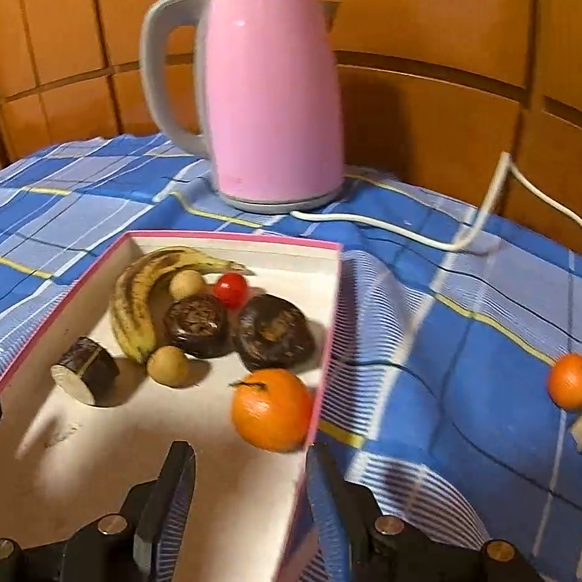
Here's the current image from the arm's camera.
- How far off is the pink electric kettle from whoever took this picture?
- ~26.9 cm
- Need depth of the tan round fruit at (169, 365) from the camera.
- ~21.4 cm
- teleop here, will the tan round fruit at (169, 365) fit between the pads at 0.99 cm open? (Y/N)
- N
